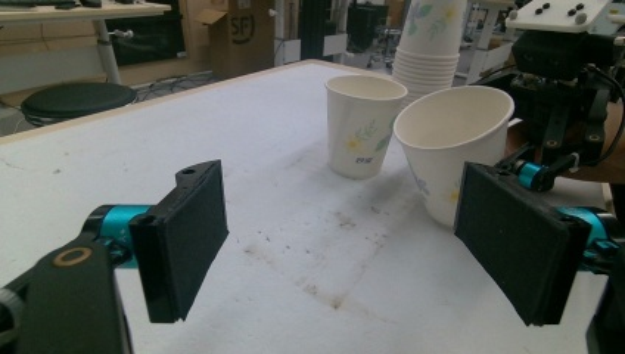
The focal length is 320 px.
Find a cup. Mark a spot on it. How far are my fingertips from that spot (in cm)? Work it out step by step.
Where the fingertips would meet: at (342, 194), depth ≈ 11.2 cm
Cup: at (358, 149), depth ≈ 28.2 cm
Forward = object depth - fingertip depth = 28.2 - 11.2 = 17.0 cm
Right of the fingertips ≈ 3.1 cm
Down from the fingertips ≈ -2.9 cm
Total distance = √(forward² + right² + down²) = √(17.0² + 3.1² + (-2.9)²) = 17.5 cm
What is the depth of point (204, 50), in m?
2.64
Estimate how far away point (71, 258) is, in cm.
6.1
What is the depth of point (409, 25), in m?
0.35
